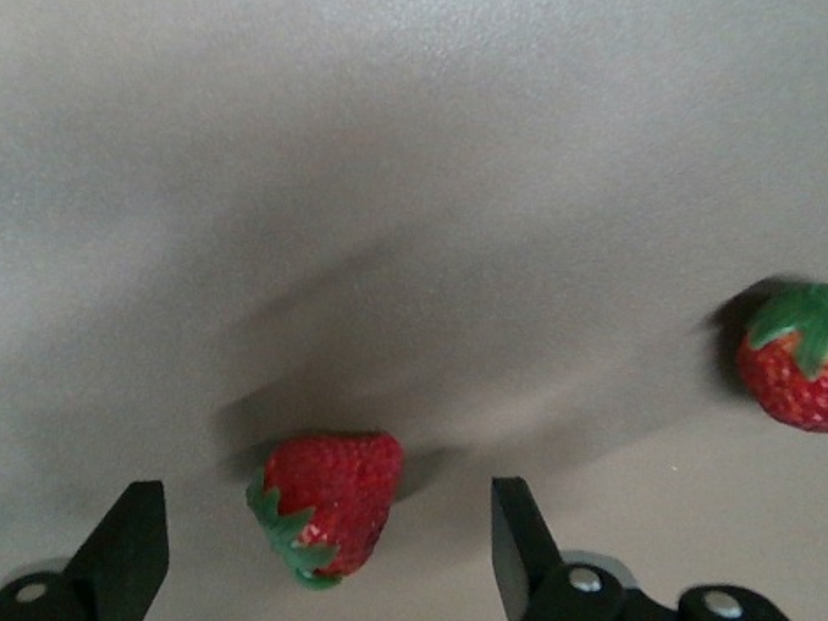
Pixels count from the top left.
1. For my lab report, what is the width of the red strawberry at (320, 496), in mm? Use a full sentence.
Width-wise, the red strawberry at (320, 496) comes in at 30 mm.
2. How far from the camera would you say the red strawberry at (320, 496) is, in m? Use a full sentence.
The depth of the red strawberry at (320, 496) is 0.15 m.
